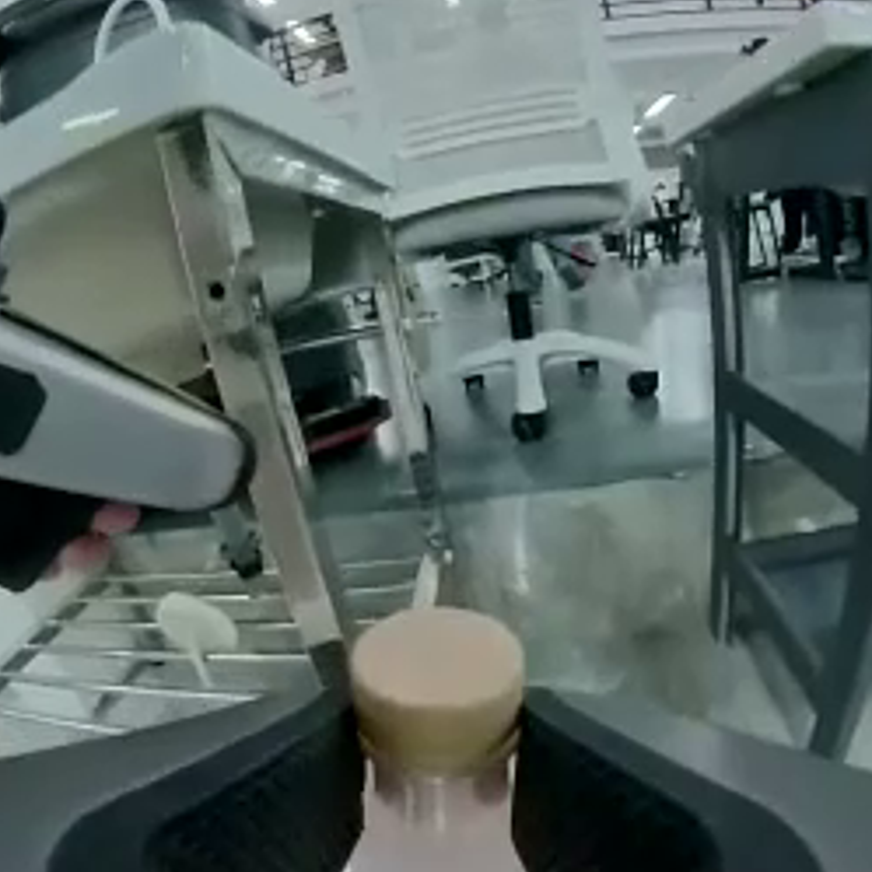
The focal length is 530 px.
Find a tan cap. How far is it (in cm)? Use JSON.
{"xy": [432, 684], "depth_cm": 9.7}
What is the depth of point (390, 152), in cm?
87.1
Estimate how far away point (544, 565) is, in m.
0.817
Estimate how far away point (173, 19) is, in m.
0.738
